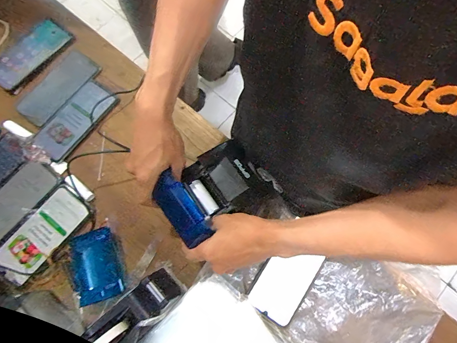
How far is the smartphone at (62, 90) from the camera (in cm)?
56.5
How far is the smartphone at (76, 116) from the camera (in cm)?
53.8
